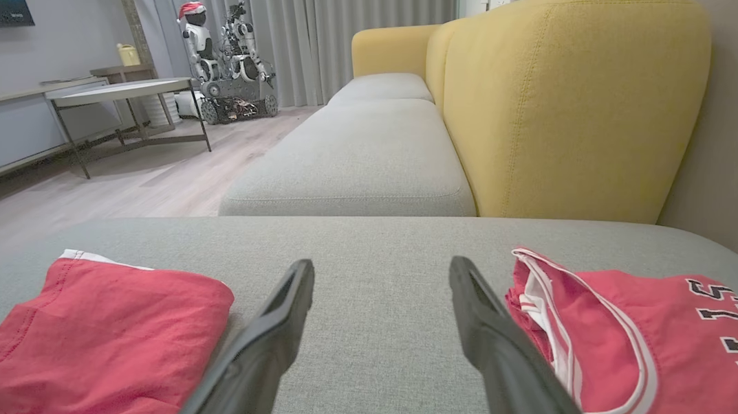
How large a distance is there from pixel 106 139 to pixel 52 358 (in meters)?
2.909

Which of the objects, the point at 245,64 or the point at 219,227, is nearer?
the point at 219,227

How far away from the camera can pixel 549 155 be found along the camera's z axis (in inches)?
22.12

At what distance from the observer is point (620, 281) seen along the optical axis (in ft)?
0.930

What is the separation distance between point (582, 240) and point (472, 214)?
28.8 cm

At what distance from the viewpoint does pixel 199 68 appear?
3460mm

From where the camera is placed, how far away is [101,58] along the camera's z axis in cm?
290.3

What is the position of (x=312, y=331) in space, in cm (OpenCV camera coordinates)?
(-5.1, 11.4, 29.9)

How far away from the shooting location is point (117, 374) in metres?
0.237

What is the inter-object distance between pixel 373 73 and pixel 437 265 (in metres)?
2.790

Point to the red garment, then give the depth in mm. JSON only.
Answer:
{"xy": [87, 351], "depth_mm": 245}

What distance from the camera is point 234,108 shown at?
3303 millimetres

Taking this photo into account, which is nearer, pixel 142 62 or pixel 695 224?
pixel 695 224

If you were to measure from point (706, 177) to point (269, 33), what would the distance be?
389.1cm

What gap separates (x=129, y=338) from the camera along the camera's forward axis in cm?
25.8

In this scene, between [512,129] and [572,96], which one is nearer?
[572,96]

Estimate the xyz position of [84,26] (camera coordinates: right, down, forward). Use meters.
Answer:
(-2.240, -1.428, 2.766)

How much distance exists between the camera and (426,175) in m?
0.740
